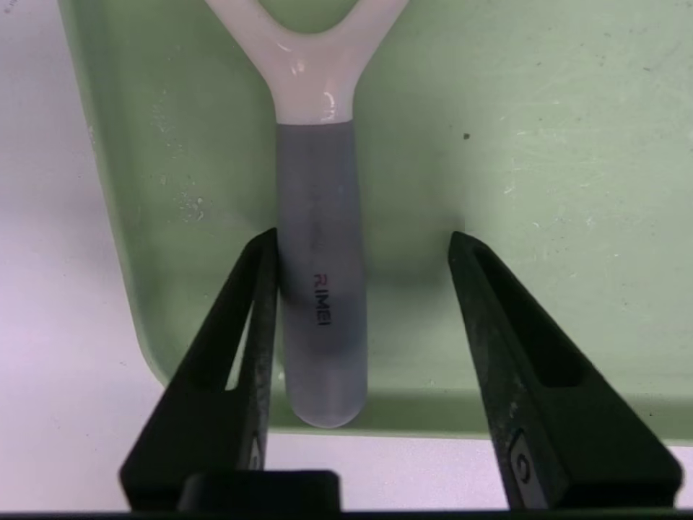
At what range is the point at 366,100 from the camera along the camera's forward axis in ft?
0.366

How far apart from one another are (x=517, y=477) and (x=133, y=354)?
0.392 feet

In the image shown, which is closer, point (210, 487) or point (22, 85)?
point (210, 487)

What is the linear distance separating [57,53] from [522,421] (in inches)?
5.23

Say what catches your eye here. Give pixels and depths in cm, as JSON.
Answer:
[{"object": "Y-peeler", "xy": [318, 216], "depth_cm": 11.6}]

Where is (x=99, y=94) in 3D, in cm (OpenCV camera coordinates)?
(-6.0, -4.0, 11.0)

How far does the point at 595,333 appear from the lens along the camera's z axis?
137 millimetres

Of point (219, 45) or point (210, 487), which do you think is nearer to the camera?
point (210, 487)

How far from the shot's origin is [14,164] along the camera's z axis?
4.84 inches

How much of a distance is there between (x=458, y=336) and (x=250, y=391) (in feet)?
0.245

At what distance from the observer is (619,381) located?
0.473ft

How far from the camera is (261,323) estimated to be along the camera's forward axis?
0.105m

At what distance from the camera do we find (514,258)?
12.8cm

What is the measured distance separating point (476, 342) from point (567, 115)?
2.28 inches

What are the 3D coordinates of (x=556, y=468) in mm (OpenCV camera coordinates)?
(32, 32, 71)

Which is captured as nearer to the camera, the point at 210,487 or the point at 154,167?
the point at 210,487

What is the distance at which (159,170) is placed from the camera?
0.394 feet

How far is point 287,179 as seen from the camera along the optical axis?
11.5 centimetres
